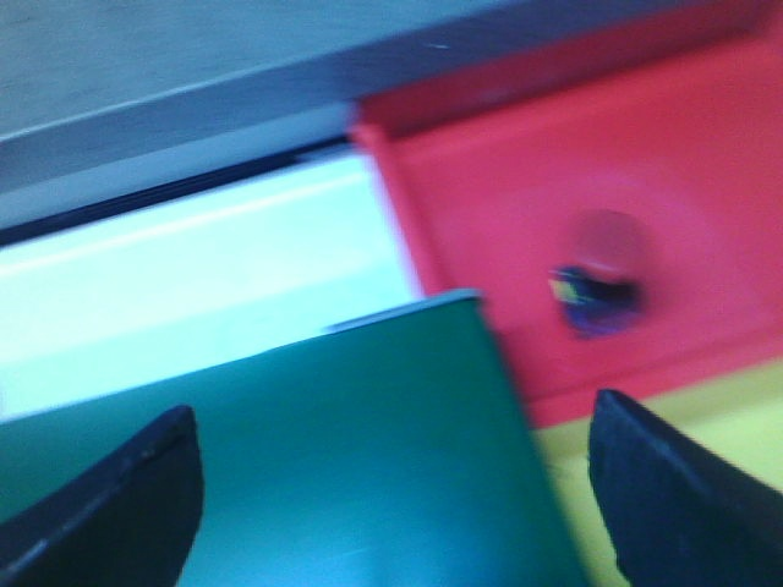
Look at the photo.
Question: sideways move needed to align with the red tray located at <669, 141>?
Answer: right by 7.2 in

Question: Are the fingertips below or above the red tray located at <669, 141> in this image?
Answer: below

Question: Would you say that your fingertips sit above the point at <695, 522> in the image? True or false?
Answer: true

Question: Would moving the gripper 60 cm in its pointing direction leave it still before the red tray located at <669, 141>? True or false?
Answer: false

